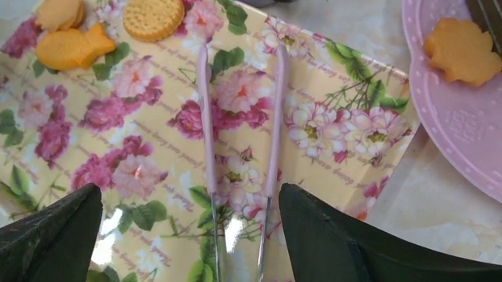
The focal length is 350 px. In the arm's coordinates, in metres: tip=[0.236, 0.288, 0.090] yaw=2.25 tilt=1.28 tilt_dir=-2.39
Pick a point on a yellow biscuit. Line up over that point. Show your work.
Yellow biscuit: pixel (155, 10)
Spot straight below the gripper: (221, 221)
Error right in the image ~ -0.044 m
Error up in the image ~ 0.157 m
Image right, in the arm's axes = (cos(yaw), sin(yaw)) = (cos(2.25), sin(2.25)) = (-0.628, 0.778)
Image up, in the arm's axes = (-sin(yaw), cos(yaw)) = (-0.778, -0.628)
Move = error right * image right + error up * image up = -0.044 * (-0.628, 0.778) + 0.157 * (-0.778, -0.628) = (-0.095, -0.133) m
Goal = tip + move = (0.236, 0.288) + (-0.095, -0.133) = (0.141, 0.155) m
Distance to move = sqrt((-0.095)**2 + (-0.133)**2) = 0.163 m
Lined up before the move (within 0.02 m)? 0.163 >= 0.02, so no
